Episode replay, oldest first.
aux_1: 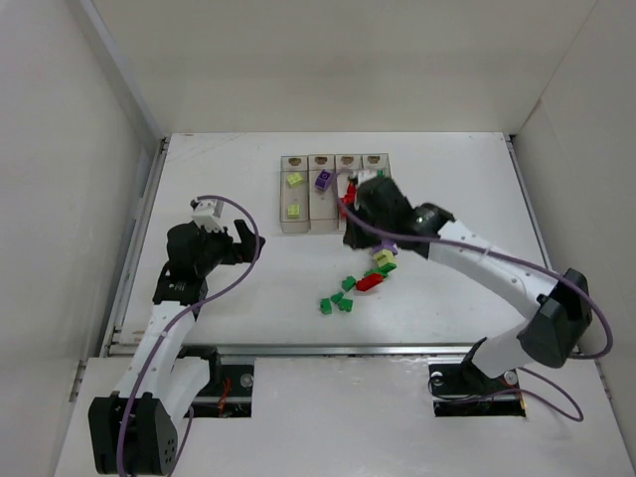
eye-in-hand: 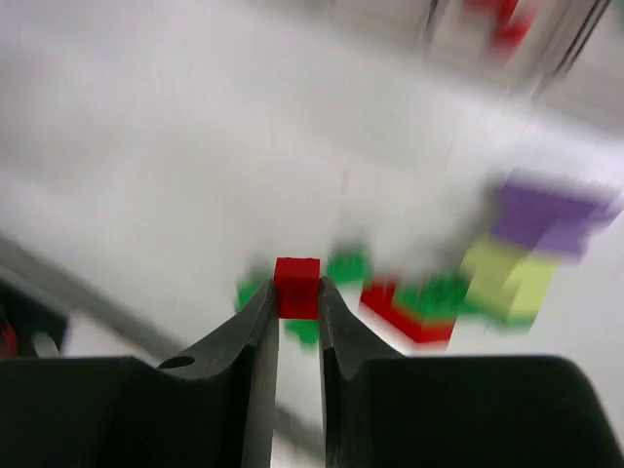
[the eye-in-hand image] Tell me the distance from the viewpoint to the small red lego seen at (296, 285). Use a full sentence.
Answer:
The camera is separated from the small red lego seen at (296, 285) by 14.0 cm.
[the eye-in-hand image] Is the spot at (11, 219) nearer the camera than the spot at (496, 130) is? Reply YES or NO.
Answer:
NO
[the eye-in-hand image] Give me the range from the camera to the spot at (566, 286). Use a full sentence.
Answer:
The z-distance from the camera to the spot at (566, 286) is 27.6 cm.
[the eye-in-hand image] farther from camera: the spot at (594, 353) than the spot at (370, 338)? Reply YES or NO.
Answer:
YES
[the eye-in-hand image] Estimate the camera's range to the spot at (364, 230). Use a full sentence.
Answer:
The range from the camera to the spot at (364, 230) is 30.5 cm.
